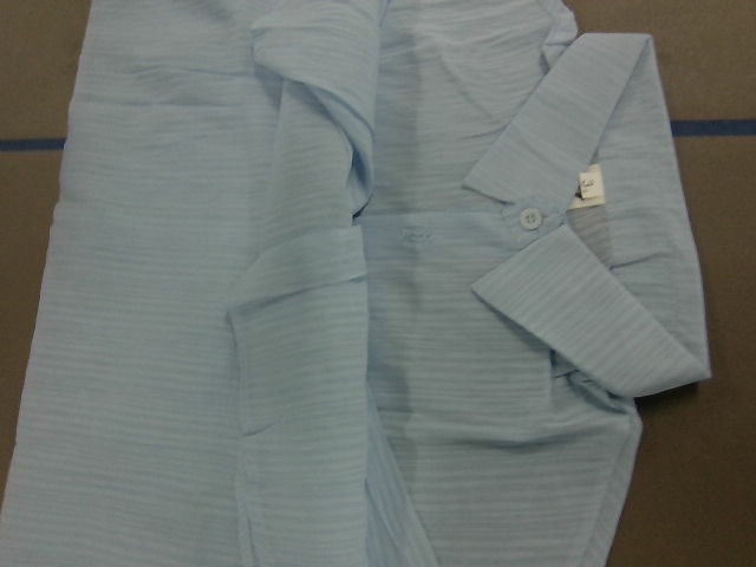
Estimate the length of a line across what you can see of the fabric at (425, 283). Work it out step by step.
Real size: about 40.5 cm
Opposite edges: (44, 283), (699, 283)
Size in the image = 699 - 44 = 655 px
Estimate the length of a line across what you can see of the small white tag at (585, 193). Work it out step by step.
Real size: about 1.9 cm
Opposite edges: (583, 172), (587, 205)
Size in the image = sqrt((587 - 583)^2 + (205 - 172)^2) = 33 px
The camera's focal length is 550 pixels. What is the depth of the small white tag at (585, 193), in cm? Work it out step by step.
Distance = focal length * real size / size in the image = 550 * 1.9 / 33 = 31.7 cm
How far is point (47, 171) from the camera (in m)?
0.403
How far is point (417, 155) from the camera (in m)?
0.336
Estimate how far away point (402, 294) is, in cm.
31.8
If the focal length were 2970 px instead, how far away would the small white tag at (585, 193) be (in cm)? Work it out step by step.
Distance = focal length * real size / size in the image = 2970 * 1.9 / 33 = 171.0 cm
